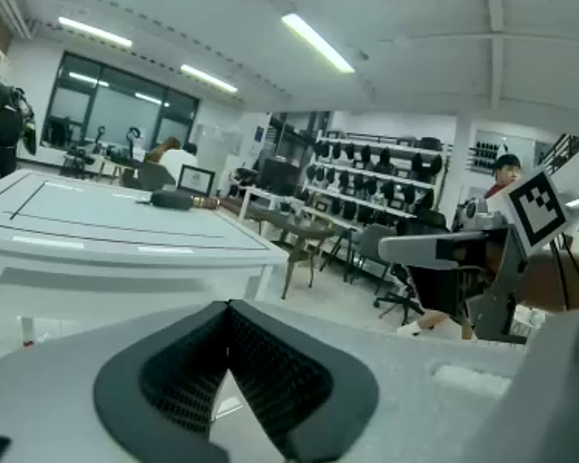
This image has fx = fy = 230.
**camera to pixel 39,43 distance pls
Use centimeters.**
183.6 centimeters

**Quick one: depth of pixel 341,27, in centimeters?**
206.8 centimeters

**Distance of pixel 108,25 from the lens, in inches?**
84.3 inches

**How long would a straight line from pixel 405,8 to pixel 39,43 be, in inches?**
240.5 inches

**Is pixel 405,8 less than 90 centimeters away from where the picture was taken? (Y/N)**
N

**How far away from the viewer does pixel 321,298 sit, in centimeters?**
239.6 centimeters

